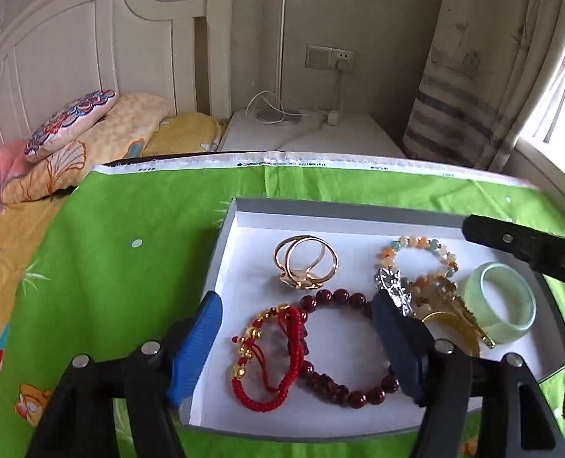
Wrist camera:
(1) Depth to the bright green cloth at (127, 213), please.
A) 514 mm
B) 239 mm
Solution: B) 239 mm
(2) How far back from the lens is the point at (154, 197)?
A) 258 mm
B) 444 mm
C) 1313 mm
D) 764 mm
Solution: A) 258 mm
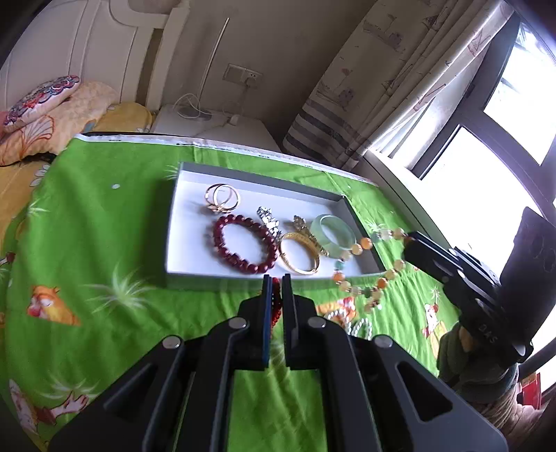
(3) Depth to the green cloth at (104, 226), please.
A) 177 mm
B) 356 mm
Solution: A) 177 mm
(4) How far back from the lens is the white tray at (189, 275)?
A) 95 mm
B) 56 mm
C) 280 mm
D) 163 mm
Solution: D) 163 mm
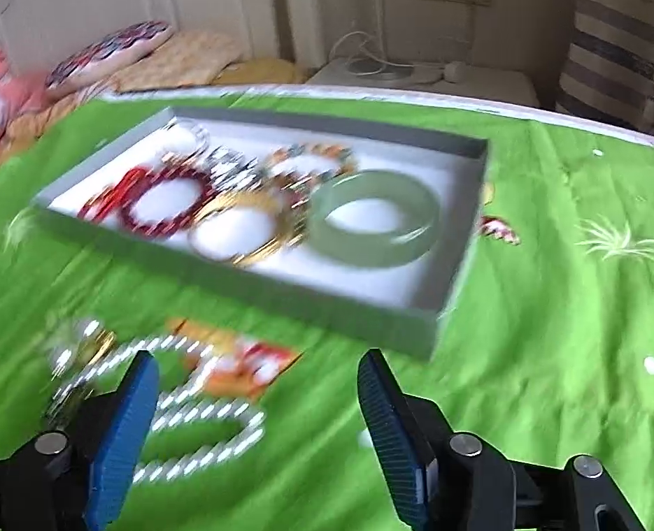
(5) Depth to the green blanket at (606, 325), please.
A) 396 mm
B) 189 mm
C) 832 mm
D) 90 mm
Solution: B) 189 mm
(6) How far back from the lens is the grey tray at (455, 283)?
A) 707 mm
B) 1410 mm
C) 178 mm
D) 354 mm
Solution: C) 178 mm
